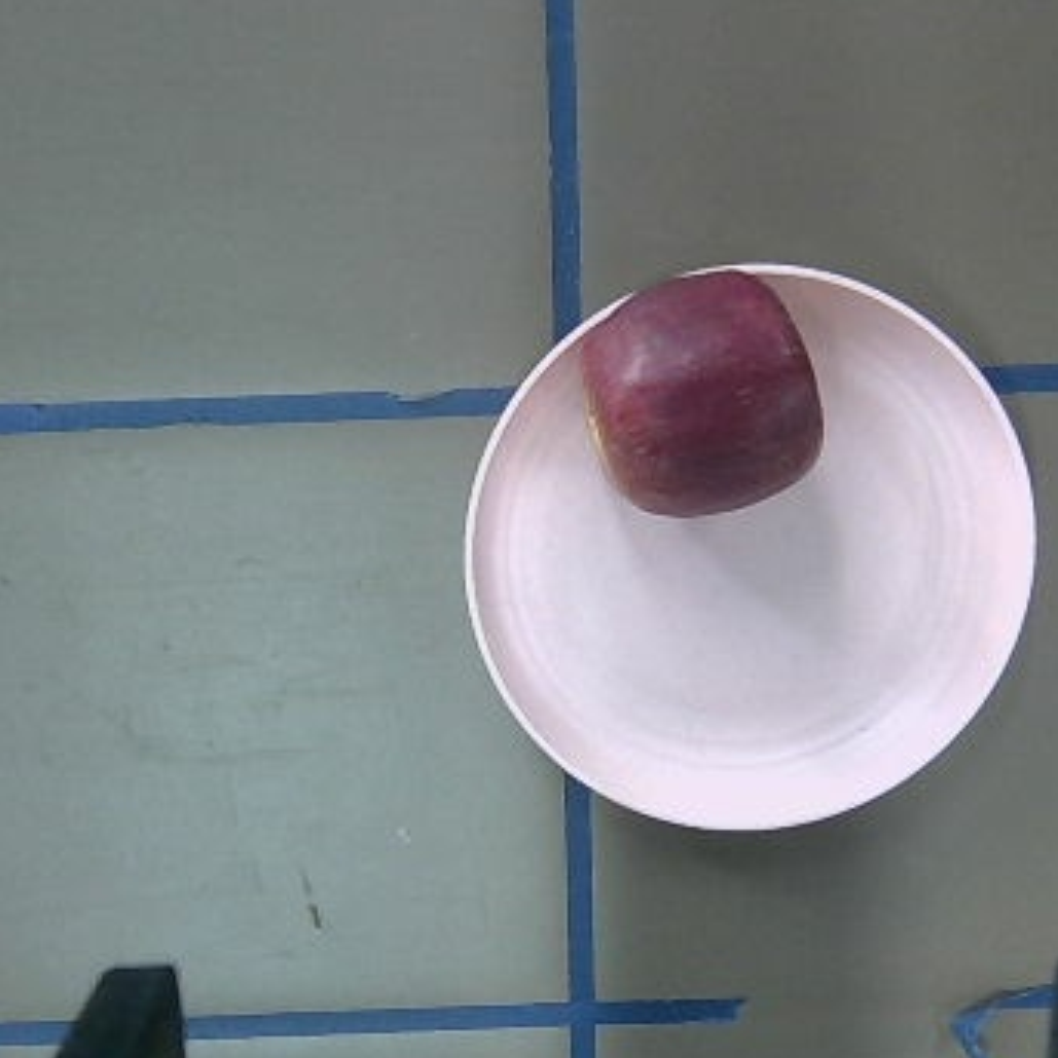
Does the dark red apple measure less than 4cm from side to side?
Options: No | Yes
No
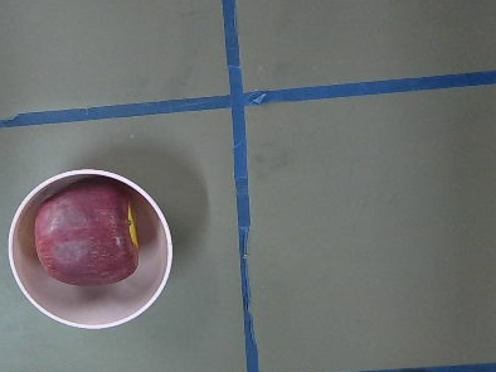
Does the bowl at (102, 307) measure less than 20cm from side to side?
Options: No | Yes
Yes
